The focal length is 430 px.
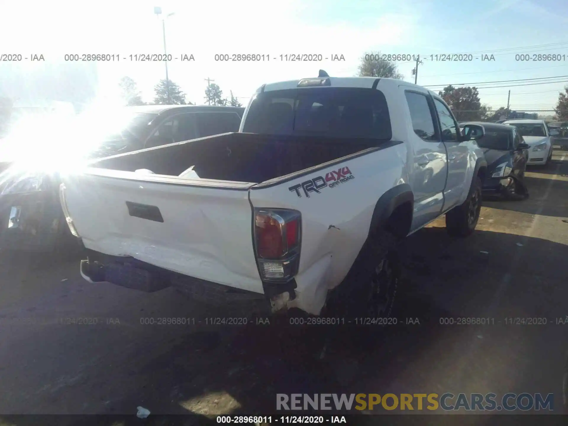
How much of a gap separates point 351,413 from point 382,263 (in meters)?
1.17

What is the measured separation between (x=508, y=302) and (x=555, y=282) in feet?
2.97

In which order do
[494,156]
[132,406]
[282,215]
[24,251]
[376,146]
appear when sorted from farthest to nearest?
[494,156] → [24,251] → [376,146] → [132,406] → [282,215]

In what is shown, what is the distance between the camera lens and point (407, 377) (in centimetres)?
305

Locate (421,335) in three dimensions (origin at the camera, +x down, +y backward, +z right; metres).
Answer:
(1.02, -3.62, 1.15)

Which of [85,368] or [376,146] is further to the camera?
[376,146]

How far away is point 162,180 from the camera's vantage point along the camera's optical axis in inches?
104

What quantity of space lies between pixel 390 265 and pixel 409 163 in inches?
37.6

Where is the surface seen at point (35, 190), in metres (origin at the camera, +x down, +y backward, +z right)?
(-0.24, -4.70, -2.70)

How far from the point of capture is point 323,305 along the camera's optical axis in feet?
8.93

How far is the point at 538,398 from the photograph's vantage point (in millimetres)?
2840

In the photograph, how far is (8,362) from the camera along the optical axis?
10.6 ft

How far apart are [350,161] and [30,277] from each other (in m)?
3.87

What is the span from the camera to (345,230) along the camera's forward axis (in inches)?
109

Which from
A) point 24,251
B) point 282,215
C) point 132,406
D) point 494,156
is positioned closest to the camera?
point 282,215

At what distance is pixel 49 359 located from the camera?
3.26m

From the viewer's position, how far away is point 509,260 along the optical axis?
5359 mm

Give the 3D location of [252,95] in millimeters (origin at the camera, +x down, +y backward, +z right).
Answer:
(-1333, -4934, -356)

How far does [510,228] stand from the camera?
22.5 feet

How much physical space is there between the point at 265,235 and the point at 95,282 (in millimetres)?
1720

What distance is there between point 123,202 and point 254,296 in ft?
3.65

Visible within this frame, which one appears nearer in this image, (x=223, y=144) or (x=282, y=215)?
(x=282, y=215)

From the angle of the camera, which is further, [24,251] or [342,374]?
[24,251]
